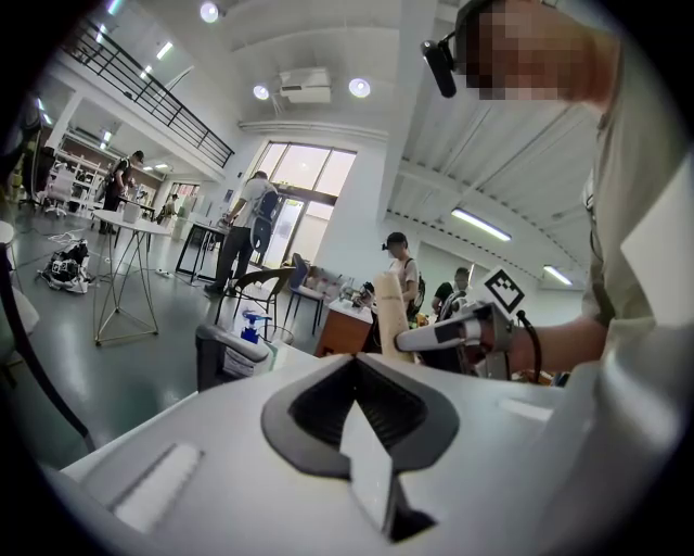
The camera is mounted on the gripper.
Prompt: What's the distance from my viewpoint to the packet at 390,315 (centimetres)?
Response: roughly 21.2 centimetres

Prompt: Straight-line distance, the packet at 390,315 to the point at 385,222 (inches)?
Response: roughly 163.5 inches

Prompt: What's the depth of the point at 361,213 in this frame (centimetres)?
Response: roughly 407.6 centimetres

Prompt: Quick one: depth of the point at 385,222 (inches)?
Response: roughly 158.4 inches

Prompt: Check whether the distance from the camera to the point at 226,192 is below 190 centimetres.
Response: no

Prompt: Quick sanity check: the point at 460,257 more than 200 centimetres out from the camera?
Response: yes

